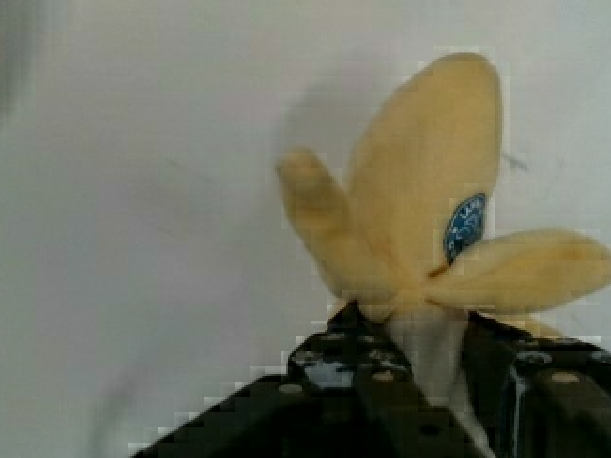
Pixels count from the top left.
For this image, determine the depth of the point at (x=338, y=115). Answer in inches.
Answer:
8.1
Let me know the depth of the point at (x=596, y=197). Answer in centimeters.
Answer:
20.7
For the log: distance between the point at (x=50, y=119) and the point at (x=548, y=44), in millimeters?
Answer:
177
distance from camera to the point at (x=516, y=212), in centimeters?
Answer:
20.7
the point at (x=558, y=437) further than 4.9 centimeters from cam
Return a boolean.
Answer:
True
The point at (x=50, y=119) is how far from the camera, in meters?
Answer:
0.211
